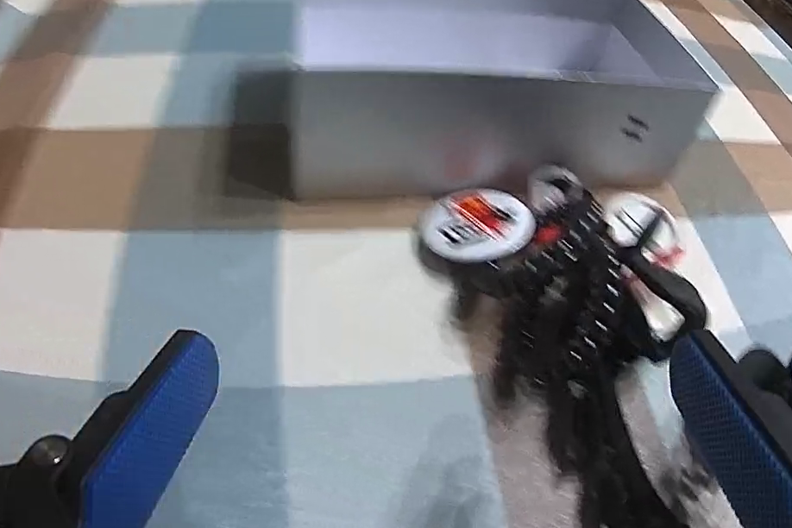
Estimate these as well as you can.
**Question:** camera to the silver box @ (430,78) distance pls
**Answer:** 17.6 cm.

**Question:** the round badge @ (468,226) broader than 2 cm
Return a boolean.
**Answer:** True

